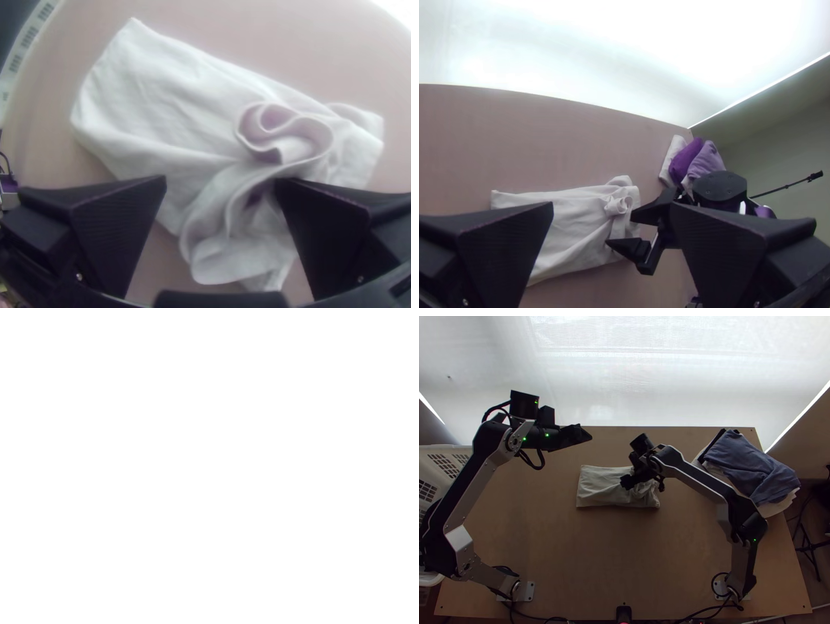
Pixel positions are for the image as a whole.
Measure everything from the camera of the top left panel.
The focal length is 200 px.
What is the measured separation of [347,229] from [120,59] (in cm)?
21.8

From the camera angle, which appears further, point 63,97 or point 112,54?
point 63,97

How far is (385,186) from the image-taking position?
13.6 cm

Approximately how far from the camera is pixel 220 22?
0.627 feet

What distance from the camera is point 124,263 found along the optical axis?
0.229ft

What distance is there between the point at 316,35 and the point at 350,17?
0.235 ft

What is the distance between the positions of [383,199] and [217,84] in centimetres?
13.2

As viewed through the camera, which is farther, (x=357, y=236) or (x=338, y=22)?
(x=338, y=22)

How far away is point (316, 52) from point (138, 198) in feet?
0.682

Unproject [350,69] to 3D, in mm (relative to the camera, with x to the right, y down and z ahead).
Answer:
(154, -86, 151)

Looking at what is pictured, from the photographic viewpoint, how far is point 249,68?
0.590ft

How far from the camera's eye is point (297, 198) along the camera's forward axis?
0.082m

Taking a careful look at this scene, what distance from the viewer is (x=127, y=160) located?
0.149m

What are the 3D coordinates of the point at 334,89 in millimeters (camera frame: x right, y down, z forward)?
(128, -61, 156)

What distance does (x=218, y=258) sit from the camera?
11.9 centimetres

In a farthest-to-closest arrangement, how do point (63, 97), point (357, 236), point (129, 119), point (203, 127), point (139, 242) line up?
point (63, 97), point (129, 119), point (203, 127), point (139, 242), point (357, 236)

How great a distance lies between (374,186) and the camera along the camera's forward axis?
140mm
